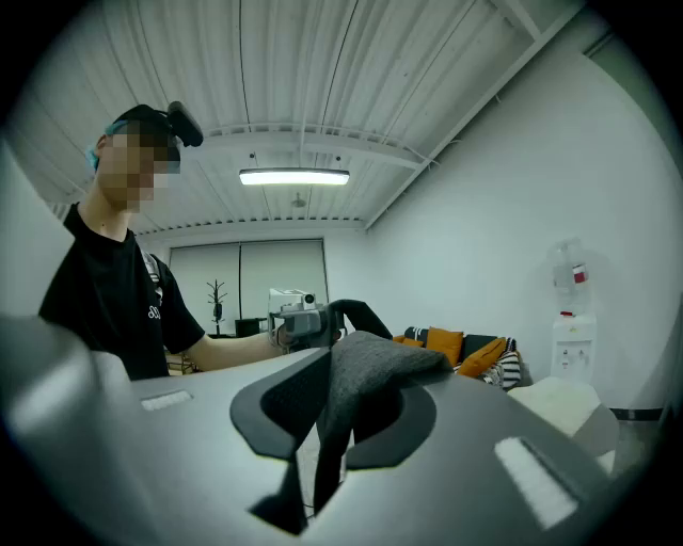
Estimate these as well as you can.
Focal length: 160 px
I need to know which of point column 351, row 405 and point column 236, row 235 is farther from the camera. Point column 236, row 235
Depth estimate for point column 249, row 330, please. 2.28 metres
How much more depth does point column 324, row 291 have than point column 244, row 326? 0.98 metres
Identify the one closer to the camera: point column 438, row 342 or point column 322, row 237. Point column 438, row 342
Give me the direct distance from point column 236, row 235 to point column 244, row 326. 1.84 metres
